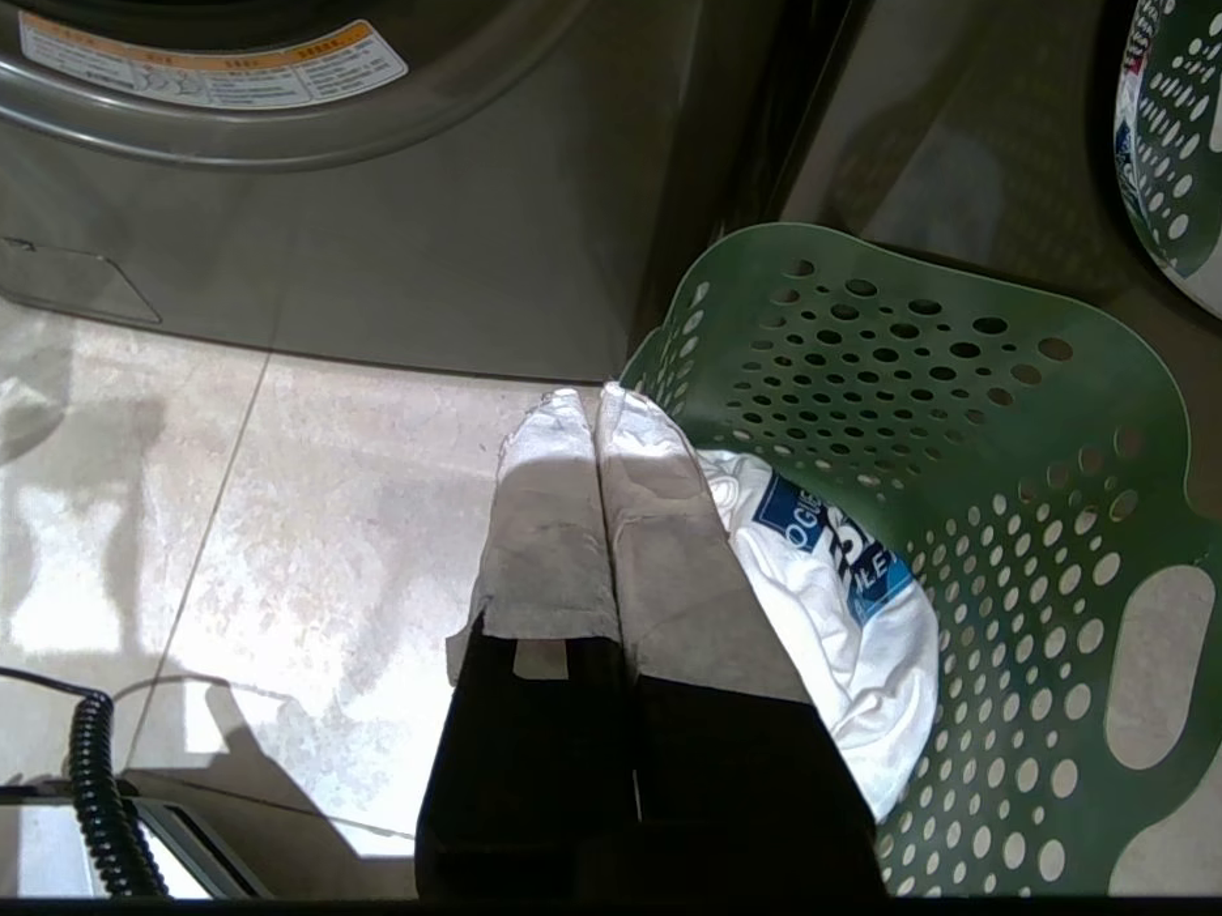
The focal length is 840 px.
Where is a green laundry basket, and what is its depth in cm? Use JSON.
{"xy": [1003, 525], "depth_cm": 58.5}
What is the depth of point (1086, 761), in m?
0.414
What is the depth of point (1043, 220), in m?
0.420
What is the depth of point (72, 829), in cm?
43.6
